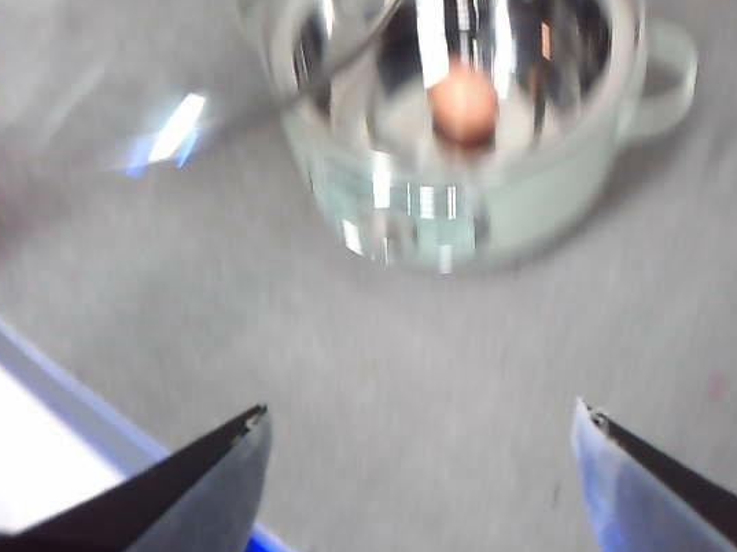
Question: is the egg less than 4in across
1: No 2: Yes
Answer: 2: Yes

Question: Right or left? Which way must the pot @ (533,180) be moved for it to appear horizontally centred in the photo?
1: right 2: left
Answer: 2: left

